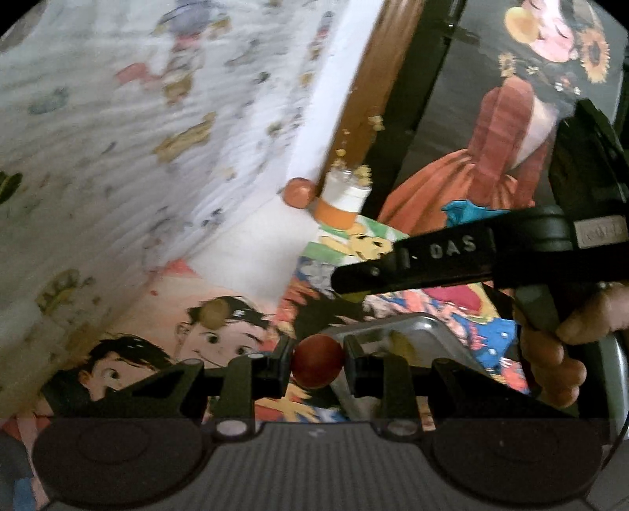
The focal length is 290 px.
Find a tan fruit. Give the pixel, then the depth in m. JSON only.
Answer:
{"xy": [214, 313], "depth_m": 0.248}

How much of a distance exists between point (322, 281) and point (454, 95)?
2.146ft

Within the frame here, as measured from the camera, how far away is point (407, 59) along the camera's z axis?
0.604 m

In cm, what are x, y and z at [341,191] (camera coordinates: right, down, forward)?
(4.5, -14.4, 50.4)

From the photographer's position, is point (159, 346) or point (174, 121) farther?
point (159, 346)

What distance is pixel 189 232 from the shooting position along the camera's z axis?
274 mm

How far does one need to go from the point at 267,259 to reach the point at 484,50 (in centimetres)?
80.9

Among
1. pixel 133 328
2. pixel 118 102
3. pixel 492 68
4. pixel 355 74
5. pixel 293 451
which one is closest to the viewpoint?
pixel 293 451

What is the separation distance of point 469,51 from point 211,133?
77.3cm

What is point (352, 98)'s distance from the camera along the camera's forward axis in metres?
0.512

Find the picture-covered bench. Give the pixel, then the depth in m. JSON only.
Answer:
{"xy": [244, 271], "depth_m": 0.350}

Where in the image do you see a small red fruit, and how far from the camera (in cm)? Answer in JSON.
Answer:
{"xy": [317, 364], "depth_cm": 13.2}

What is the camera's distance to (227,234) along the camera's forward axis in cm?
40.0

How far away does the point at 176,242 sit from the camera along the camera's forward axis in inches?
9.99

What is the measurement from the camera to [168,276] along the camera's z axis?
277mm

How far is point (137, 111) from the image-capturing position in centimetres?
12.8

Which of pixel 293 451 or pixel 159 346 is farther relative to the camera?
pixel 159 346

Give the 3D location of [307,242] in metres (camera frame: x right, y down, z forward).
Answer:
(-0.015, -0.049, 0.472)

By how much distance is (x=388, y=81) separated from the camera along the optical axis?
1.577ft

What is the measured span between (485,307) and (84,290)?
0.586 metres
